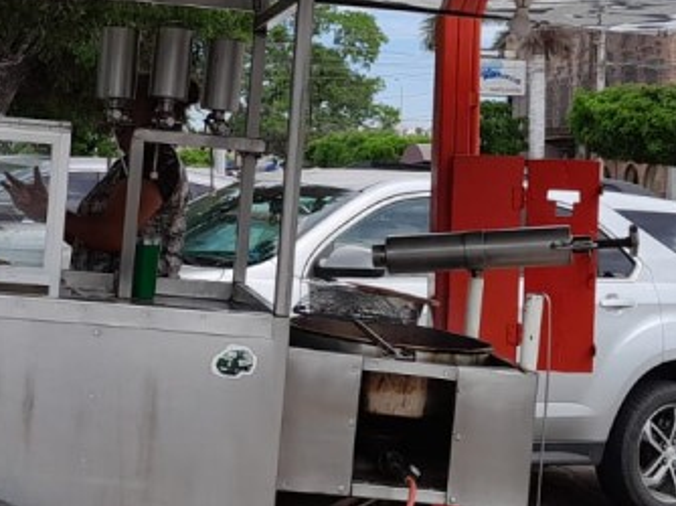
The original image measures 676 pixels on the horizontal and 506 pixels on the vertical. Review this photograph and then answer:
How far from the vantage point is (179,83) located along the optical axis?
5627 millimetres

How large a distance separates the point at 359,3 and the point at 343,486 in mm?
2560

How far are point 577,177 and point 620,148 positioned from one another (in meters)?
37.7

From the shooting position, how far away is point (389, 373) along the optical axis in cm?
482

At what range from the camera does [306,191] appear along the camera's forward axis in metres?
9.13

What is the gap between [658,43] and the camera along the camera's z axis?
2620 inches

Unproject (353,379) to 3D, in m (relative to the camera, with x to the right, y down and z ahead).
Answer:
(0.04, 0.38, 4.73)

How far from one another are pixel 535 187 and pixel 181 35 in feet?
5.42

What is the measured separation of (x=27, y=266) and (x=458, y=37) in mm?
2604

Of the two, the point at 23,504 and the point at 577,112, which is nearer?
the point at 23,504

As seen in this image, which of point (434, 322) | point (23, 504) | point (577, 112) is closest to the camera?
point (23, 504)

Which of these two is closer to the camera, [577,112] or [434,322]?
[434,322]

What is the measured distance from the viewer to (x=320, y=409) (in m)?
4.74

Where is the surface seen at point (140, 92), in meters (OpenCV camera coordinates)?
(-0.78, -0.63, 6.01)

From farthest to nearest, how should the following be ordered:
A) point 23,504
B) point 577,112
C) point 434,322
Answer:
point 577,112 > point 434,322 > point 23,504

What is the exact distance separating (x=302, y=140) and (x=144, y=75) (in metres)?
1.46

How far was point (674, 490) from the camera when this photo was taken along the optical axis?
8.72m

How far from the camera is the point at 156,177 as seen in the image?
20.4 ft

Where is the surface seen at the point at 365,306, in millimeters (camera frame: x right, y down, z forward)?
(104, 207, 6063)

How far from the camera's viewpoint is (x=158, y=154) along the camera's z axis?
621 cm

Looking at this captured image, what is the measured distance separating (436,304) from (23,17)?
1212 centimetres

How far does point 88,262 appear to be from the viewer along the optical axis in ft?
21.2
